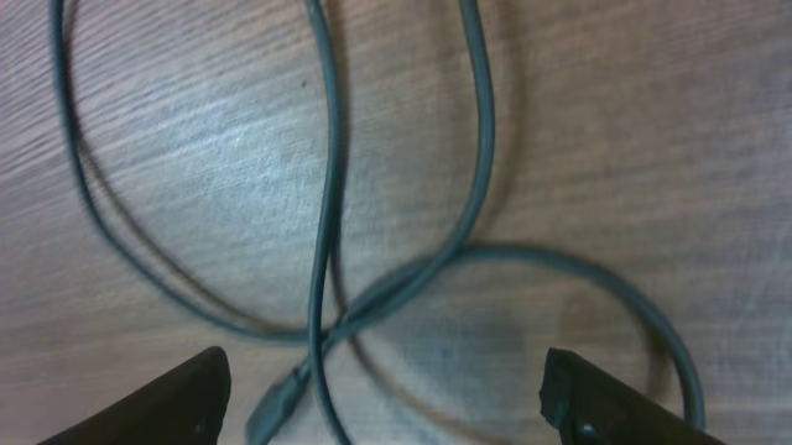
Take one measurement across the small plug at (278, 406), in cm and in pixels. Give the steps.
True span ≈ 1.2 cm
Opposite edges: (264, 395), (290, 415)
Span in the image = √((290 − 264)² + (415 − 395)²) = 33 px
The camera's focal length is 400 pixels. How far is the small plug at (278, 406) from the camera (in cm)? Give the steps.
Distance = focal length × true span / span in the image = 400 × 1.2 / 33 = 14.5 cm
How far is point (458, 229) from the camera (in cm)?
11.3
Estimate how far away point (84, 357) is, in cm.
17.9
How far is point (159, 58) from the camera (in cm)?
13.9
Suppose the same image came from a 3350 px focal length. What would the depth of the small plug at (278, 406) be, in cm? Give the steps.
Distance = focal length × true span / span in the image = 3350 × 1.2 / 33 = 121.8 cm
